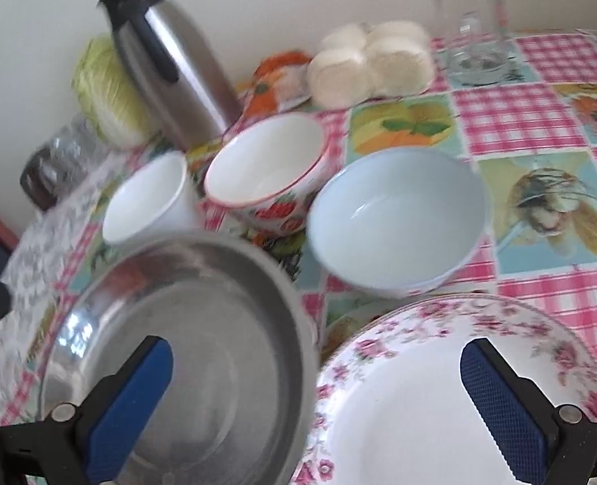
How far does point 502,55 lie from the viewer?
30.3 centimetres

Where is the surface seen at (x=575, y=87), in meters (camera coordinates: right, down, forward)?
(0.315, -0.178, 0.273)

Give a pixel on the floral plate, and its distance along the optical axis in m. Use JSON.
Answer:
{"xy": [432, 438], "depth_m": 0.161}

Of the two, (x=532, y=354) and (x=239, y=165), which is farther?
(x=239, y=165)

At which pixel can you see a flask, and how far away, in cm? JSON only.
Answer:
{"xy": [169, 65], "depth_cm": 34.6}

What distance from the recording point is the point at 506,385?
0.238 ft

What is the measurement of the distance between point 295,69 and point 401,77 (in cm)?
16.3

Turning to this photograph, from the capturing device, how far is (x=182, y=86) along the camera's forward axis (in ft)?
1.36

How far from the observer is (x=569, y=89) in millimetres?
273

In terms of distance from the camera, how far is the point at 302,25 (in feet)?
1.64

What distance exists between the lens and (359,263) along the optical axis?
22.4 cm

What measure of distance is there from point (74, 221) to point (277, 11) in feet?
1.64

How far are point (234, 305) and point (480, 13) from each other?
14.11 inches

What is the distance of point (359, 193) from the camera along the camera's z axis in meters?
0.25

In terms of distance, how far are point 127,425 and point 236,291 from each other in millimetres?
160

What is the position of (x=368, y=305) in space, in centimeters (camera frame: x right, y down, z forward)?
(4.8, 4.4, 23.4)

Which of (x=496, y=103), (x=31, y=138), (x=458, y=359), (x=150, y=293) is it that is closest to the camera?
(x=458, y=359)

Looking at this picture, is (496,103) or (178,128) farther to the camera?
(178,128)

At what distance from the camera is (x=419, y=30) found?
341 mm
